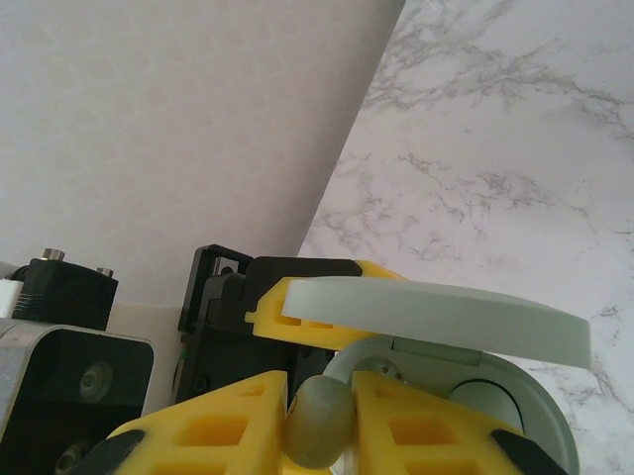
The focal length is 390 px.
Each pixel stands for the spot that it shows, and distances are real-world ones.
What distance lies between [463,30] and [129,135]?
1.639 feet

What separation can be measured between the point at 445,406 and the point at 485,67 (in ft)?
1.764

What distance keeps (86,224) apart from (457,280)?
511 millimetres

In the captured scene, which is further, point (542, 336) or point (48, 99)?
point (48, 99)

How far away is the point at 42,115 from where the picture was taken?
494 mm

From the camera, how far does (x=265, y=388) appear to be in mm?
79

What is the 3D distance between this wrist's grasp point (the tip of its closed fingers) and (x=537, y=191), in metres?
0.399

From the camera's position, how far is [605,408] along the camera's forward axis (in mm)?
316

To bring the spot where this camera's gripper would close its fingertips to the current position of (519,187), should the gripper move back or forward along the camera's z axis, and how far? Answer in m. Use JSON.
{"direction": "forward", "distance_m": 0.330}

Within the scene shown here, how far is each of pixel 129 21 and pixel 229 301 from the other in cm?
54.0

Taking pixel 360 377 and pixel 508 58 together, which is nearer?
pixel 360 377

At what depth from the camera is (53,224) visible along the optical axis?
53.8 cm

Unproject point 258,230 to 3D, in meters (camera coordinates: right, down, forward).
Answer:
(-0.109, -0.019, 0.722)

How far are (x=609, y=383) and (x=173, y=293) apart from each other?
0.598 m

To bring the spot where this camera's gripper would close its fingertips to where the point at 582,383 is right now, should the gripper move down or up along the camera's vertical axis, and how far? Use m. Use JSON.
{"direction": "down", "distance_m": 0.087}

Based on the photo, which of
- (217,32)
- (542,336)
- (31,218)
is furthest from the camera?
(217,32)

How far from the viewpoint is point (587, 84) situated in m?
0.397

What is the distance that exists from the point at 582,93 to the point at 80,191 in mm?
627

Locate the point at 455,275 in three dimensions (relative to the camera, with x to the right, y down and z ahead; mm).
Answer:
(160, 41, 454)

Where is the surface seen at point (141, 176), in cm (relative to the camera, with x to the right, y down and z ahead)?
(-26.3, -9.6, 58.3)

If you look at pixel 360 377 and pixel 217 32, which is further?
pixel 217 32

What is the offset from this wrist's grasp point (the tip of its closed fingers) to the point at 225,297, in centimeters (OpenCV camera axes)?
(-3.3, -1.5, 4.5)

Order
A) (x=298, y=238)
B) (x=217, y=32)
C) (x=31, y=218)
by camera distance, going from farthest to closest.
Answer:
1. (x=298, y=238)
2. (x=217, y=32)
3. (x=31, y=218)

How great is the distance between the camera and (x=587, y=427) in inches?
12.62

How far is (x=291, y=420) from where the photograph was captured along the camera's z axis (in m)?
0.081

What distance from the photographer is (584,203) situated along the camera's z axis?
369mm

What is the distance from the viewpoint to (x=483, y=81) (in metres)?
0.498
